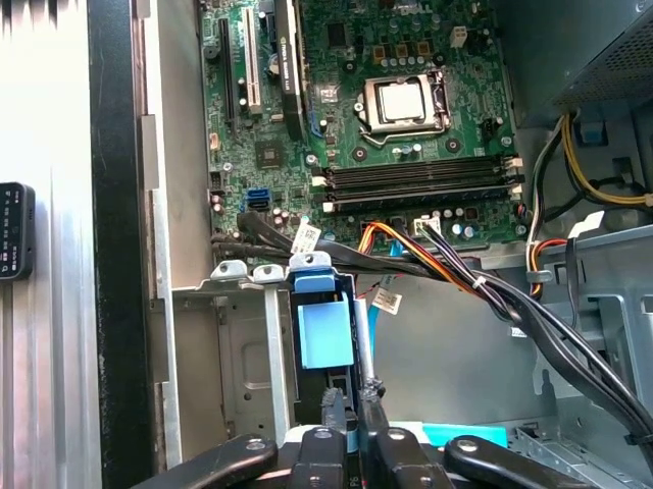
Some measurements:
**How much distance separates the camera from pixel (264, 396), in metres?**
0.311 metres from the camera.

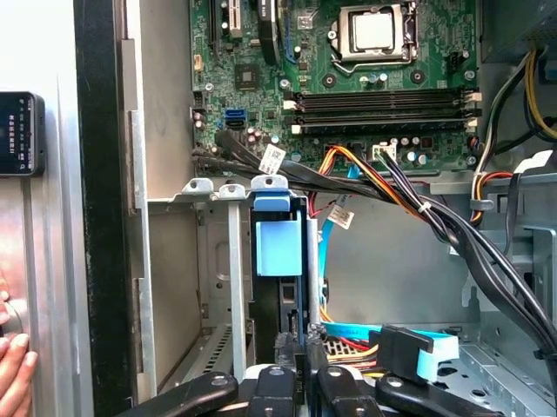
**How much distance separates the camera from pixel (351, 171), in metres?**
0.261 metres from the camera.

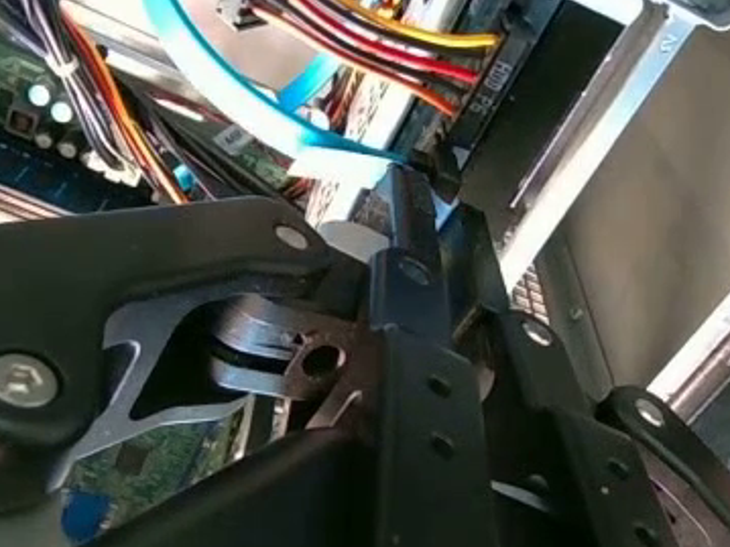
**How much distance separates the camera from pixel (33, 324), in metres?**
0.078 metres from the camera.

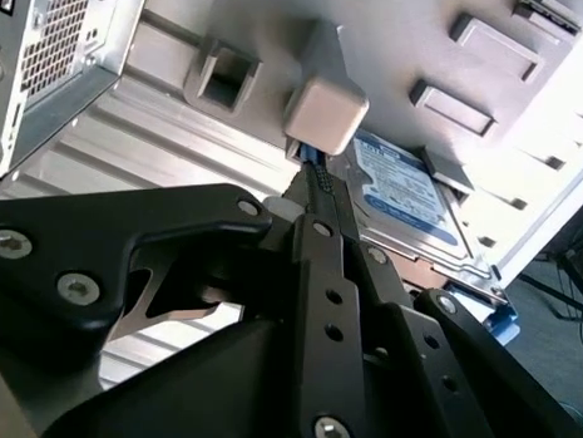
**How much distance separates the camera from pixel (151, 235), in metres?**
0.091 metres from the camera.

